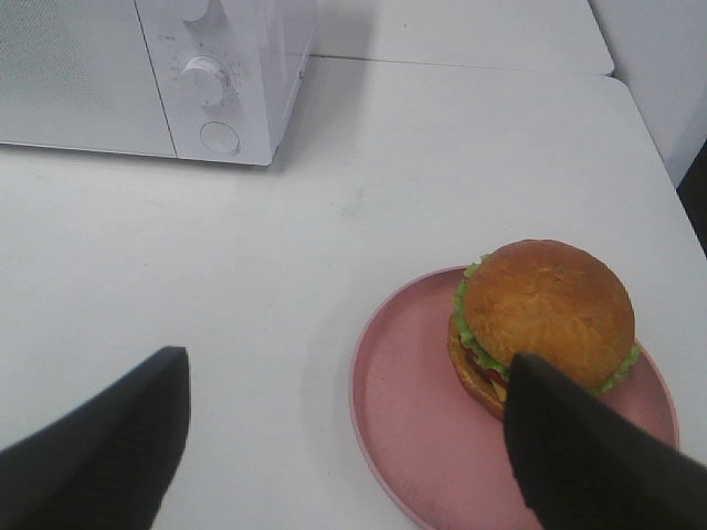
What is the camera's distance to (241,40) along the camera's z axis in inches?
17.39

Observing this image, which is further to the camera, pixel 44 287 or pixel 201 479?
pixel 44 287

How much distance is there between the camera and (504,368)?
33.6 cm

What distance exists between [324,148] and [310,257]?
0.153m

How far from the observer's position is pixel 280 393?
38.7 cm

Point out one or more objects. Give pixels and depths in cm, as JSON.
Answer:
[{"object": "pink plate", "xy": [414, 443], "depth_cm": 35.9}, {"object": "burger", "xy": [541, 315], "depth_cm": 31.7}]

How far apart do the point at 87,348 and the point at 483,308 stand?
0.287 metres

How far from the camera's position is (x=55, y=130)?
52.6cm

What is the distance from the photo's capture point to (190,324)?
0.427 meters

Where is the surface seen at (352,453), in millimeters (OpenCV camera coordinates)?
(0, 136, 360)

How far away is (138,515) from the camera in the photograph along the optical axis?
0.297 ft

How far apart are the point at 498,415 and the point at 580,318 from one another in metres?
0.092

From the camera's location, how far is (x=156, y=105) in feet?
1.627

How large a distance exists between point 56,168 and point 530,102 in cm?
51.3

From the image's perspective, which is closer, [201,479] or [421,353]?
[201,479]

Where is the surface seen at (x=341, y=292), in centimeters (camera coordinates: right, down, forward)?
(-0.9, 3.9, 44.9)

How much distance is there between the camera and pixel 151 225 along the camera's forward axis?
0.498 m

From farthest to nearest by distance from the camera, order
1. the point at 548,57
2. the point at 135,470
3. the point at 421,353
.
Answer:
the point at 548,57, the point at 421,353, the point at 135,470
